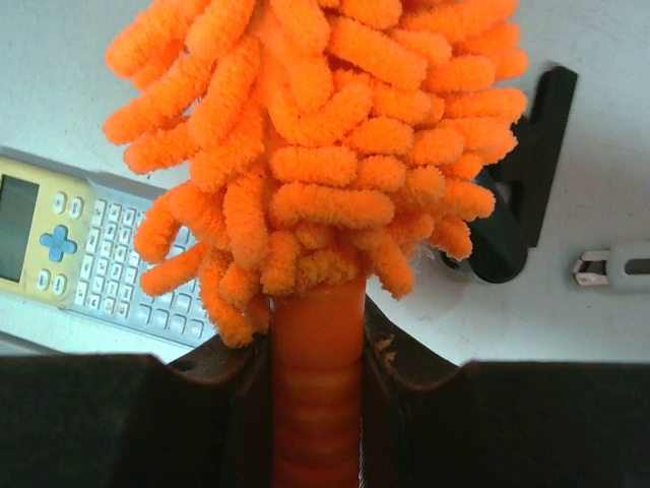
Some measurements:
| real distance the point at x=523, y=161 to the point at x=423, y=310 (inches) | 4 |
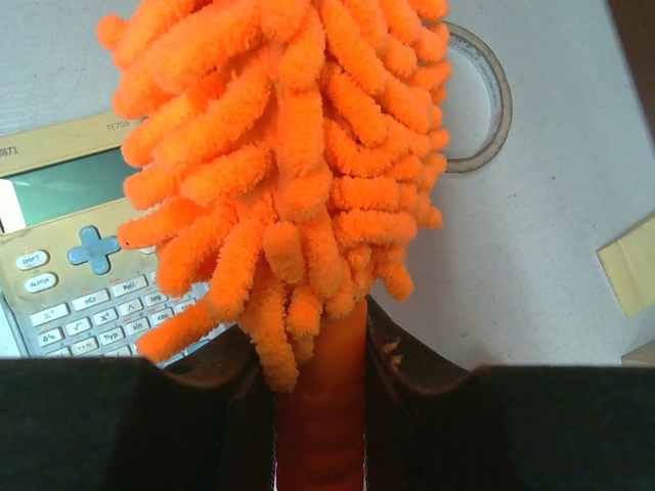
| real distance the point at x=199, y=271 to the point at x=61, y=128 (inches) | 5 |
